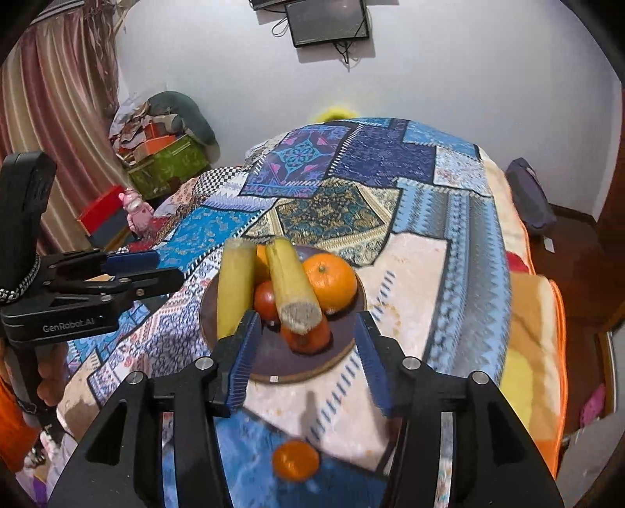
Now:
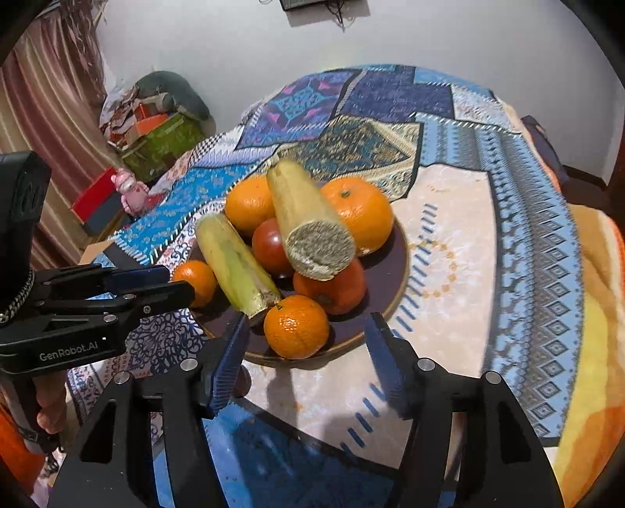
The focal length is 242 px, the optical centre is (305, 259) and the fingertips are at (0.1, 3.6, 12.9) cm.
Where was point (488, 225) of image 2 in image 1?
[433, 293]
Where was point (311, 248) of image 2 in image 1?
[295, 314]
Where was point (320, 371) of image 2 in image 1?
[294, 390]
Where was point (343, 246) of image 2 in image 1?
[312, 317]
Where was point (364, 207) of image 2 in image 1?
[333, 281]
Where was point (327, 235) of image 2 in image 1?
[305, 308]
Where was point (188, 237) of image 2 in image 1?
[200, 279]
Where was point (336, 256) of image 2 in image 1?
[310, 320]
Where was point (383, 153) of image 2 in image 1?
[362, 219]
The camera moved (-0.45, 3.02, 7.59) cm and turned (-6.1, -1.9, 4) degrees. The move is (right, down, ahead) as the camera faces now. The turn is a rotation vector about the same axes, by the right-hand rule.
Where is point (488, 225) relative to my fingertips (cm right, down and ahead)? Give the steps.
Same point in image 1: (433, 293)
Lens distortion: too large to triangulate
Estimated depth ≈ 15.8 cm
Right of the camera ≈ 15.3 cm
Down from the camera ≈ -2.8 cm
Offset = (right, down, depth) - fingertips = (15.3, -2.8, 15.8) - (0.1, 3.6, 12.9) = (15.2, -6.4, 2.9) cm
If I closed now, would that point be between the fingertips? no
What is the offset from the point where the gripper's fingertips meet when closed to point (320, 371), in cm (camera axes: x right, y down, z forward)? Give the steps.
Same point in image 1: (294, 390)
Lens distortion: too large to triangulate
Estimated depth ≈ 14.3 cm
Right of the camera ≈ 1.0 cm
Down from the camera ≈ 7.1 cm
Offset = (right, down, depth) - fingertips = (1.0, 7.1, 14.3) - (0.1, 3.6, 12.9) = (0.9, 3.5, 1.4) cm
If I closed now, would that point be between the fingertips? no
